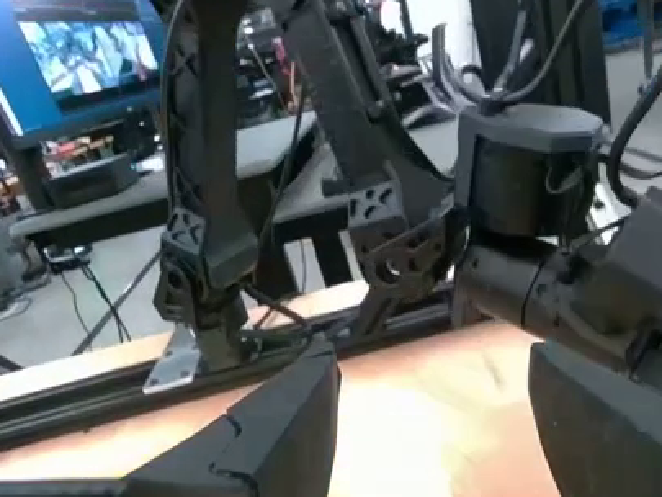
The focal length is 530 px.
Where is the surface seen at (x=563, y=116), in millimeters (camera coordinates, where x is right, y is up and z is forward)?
(122, 69, 269)

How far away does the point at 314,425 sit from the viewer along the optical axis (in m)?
0.083

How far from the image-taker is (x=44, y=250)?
96.1cm

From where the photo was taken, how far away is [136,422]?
511 millimetres

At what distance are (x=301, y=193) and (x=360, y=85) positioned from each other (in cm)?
53.7

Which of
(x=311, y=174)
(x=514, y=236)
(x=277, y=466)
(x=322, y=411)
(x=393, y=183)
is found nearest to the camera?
(x=277, y=466)

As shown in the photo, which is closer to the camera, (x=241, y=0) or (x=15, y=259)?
(x=241, y=0)

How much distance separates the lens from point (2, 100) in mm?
819

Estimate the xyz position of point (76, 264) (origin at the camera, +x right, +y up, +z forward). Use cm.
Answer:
(-46.0, -2.9, 100.5)

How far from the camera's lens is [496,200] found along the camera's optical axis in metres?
0.276

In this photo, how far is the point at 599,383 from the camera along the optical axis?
0.260 feet

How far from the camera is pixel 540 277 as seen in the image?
0.273 m

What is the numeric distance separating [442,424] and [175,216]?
28.1 cm

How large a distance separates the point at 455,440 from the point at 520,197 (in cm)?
19.3

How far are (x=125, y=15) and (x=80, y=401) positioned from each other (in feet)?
3.029

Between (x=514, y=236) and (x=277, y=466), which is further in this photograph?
(x=514, y=236)

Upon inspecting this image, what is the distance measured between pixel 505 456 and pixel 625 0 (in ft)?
18.375

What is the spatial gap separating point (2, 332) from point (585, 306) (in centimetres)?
384.7

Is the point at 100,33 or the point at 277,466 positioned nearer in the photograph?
the point at 277,466

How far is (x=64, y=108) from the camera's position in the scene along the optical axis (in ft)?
3.072

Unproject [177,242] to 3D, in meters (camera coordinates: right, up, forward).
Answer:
(-0.130, 0.004, 0.467)

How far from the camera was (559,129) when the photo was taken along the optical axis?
24.8cm

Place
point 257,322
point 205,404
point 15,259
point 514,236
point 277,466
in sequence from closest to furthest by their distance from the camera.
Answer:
point 277,466, point 514,236, point 205,404, point 257,322, point 15,259
